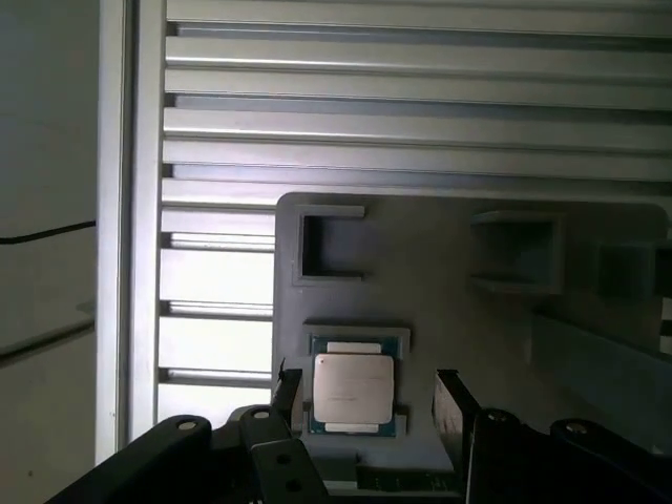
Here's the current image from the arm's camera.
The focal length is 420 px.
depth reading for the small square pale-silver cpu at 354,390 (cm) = 22
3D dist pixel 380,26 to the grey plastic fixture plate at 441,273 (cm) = 14
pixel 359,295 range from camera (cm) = 23
